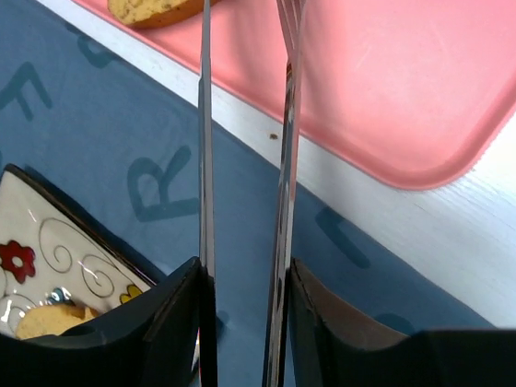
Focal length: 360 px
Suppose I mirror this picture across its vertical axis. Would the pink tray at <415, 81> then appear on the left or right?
Left.
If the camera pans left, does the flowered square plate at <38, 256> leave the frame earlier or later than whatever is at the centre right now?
Later.
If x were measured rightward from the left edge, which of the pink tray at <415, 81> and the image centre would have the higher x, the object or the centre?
The object.
